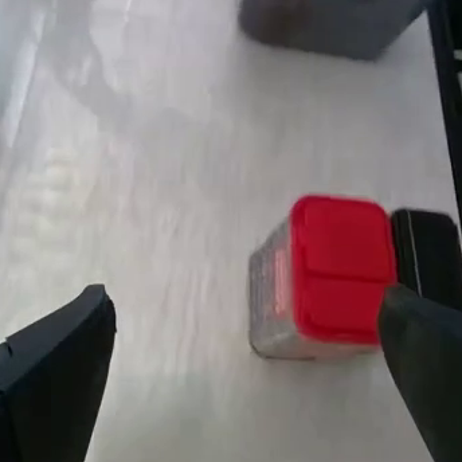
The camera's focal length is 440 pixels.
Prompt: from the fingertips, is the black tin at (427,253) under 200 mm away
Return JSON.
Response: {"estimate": true}

